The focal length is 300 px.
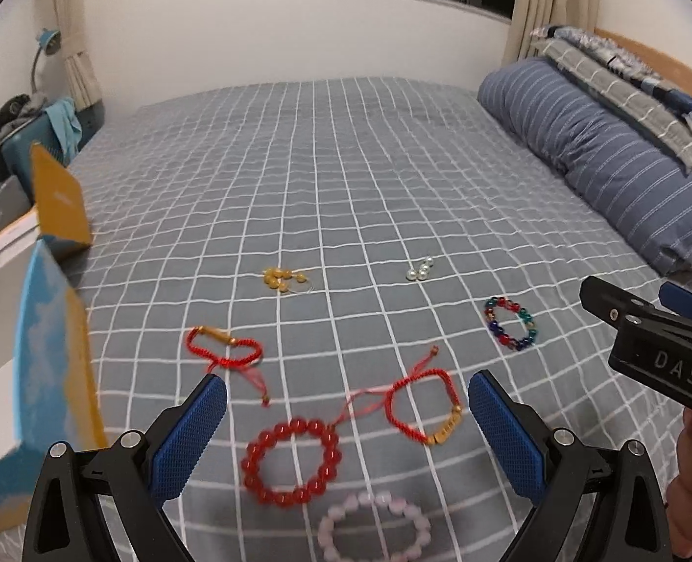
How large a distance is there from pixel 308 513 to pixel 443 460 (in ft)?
0.347

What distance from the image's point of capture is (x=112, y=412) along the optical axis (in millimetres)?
190

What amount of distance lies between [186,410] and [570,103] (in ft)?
2.946

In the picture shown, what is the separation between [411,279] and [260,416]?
20.4 cm

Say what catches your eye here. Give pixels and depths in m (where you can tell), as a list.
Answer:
- gold plate (446, 428): 0.201 m
- multicolour bead bracelet (511, 323)
- rolled blue striped duvet (608, 159)
- grey checked bed (349, 169): 0.522 m
- red bead bracelet (293, 463)
- pink bead bracelet (373, 536)

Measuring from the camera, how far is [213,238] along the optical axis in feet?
1.191

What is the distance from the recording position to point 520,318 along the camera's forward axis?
28.1 cm

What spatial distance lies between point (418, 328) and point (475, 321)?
0.201 ft

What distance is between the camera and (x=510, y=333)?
0.876ft

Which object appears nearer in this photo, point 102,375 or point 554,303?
point 102,375

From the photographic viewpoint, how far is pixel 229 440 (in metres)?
0.197

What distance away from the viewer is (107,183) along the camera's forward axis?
531 mm

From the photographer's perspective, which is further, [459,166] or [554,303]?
[459,166]

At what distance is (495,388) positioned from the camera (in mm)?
90

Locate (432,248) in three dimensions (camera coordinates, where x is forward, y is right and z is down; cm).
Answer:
(35.6, 10.5, -4.0)

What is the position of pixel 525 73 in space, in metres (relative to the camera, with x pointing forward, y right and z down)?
(0.623, 0.534, -0.632)

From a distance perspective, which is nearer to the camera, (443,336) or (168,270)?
(443,336)

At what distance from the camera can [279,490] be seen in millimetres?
173
